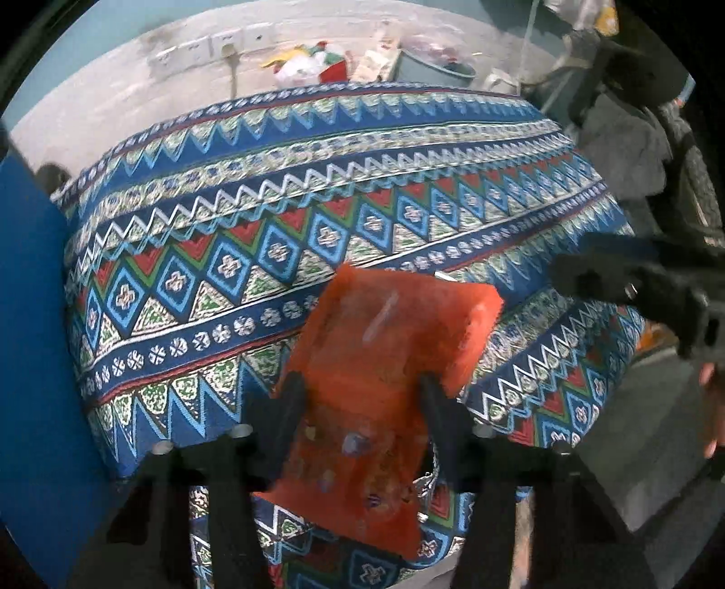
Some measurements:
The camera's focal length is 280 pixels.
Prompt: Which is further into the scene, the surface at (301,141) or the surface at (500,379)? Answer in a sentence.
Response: Of the two, the surface at (301,141) and the surface at (500,379), the farther is the surface at (301,141).

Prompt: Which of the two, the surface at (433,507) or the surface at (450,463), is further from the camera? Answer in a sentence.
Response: Between the surface at (450,463) and the surface at (433,507), the one that lies farther from the camera is the surface at (433,507).

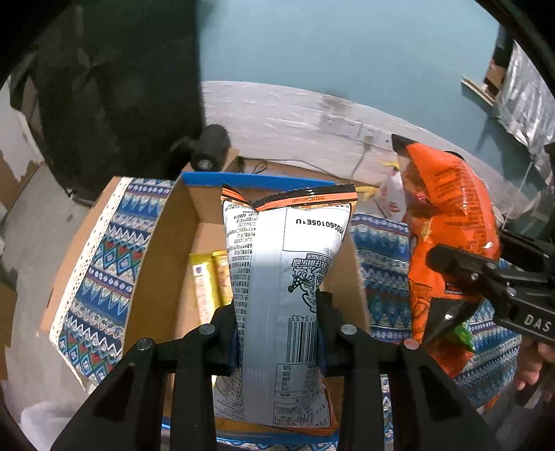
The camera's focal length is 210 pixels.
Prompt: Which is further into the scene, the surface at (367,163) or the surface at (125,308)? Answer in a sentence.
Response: Of the two, the surface at (367,163) and the surface at (125,308), the farther is the surface at (367,163).

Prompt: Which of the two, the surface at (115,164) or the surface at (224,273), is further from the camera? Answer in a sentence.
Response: Between the surface at (224,273) and the surface at (115,164), the one that lies farther from the camera is the surface at (115,164).

